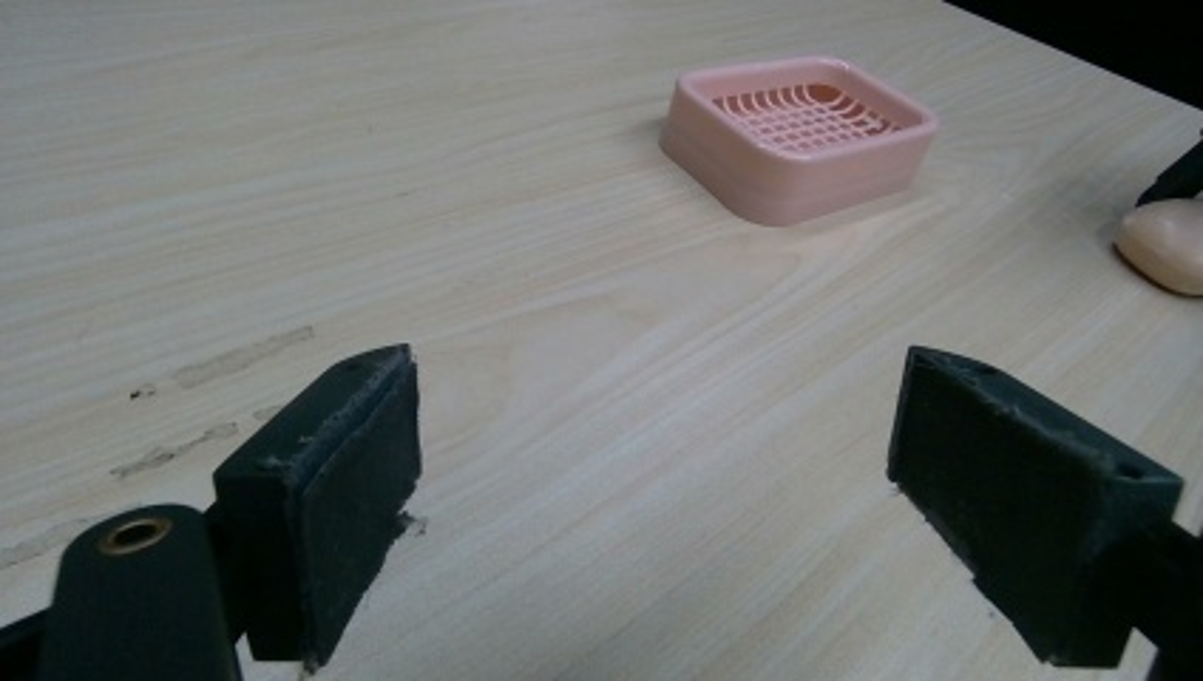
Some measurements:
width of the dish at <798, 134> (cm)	12.8
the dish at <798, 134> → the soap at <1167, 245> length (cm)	17.8
